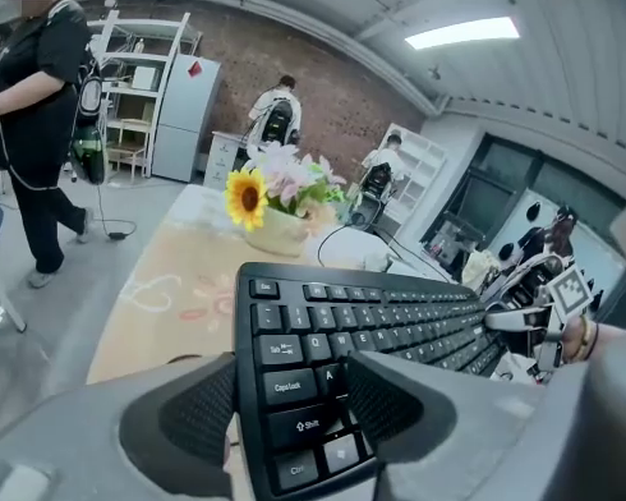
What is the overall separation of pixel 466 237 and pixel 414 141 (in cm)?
167.5

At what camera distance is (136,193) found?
1.53 metres

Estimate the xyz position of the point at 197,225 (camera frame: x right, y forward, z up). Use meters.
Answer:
(-0.208, 0.312, 0.047)

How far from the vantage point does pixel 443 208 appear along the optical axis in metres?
2.85

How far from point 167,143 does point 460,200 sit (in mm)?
4256

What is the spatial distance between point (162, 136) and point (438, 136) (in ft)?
13.60

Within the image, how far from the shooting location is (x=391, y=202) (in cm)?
311.2

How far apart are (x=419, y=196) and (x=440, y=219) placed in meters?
0.56

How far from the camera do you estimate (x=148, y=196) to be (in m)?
1.60

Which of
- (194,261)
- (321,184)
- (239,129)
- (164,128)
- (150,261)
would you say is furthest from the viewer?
(239,129)

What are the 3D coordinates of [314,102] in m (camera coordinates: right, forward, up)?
(0.063, 2.524, 2.231)

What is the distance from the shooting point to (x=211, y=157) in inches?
83.50

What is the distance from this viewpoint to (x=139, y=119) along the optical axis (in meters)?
1.76

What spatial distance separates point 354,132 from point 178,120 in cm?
260.8

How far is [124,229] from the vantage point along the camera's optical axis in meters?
1.13

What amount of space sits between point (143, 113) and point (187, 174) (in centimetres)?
102.8

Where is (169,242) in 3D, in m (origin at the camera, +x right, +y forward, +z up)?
(-0.215, 0.246, 0.014)

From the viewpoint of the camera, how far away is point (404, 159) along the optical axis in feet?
9.40

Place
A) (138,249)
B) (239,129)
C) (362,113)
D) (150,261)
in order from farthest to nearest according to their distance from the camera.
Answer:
(362,113) > (239,129) > (138,249) > (150,261)

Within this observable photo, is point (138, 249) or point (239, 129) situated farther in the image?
point (239, 129)

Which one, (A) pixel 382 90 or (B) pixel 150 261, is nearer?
(B) pixel 150 261

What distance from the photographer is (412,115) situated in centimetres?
298.3

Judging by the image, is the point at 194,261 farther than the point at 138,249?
No
